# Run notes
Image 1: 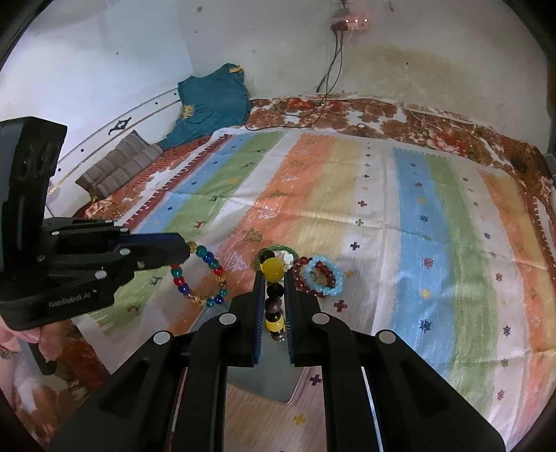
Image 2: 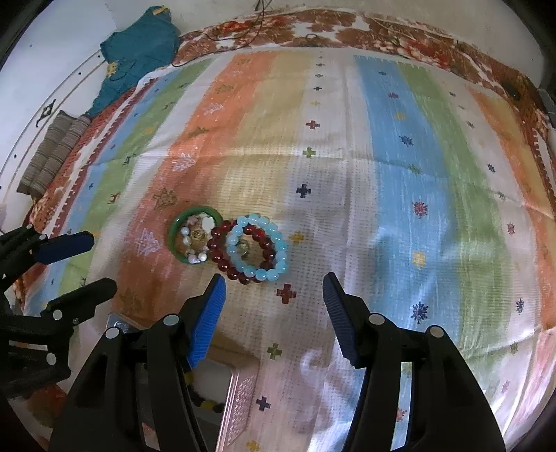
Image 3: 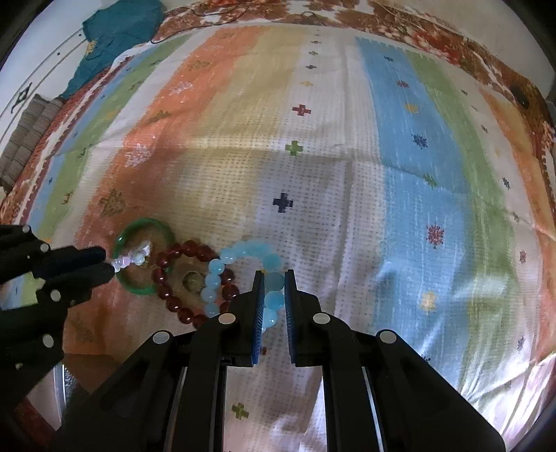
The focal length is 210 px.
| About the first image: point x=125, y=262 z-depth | 10.0 centimeters |
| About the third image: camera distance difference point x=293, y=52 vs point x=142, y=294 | 10.7 centimeters |
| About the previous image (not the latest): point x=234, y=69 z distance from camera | 40.0 centimeters |
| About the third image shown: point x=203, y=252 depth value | 16.0 centimeters |
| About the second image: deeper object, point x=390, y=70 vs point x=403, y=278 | Point x=390, y=70 |
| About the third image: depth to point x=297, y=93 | 21.9 centimeters |
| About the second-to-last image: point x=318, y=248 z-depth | 21.2 centimeters |
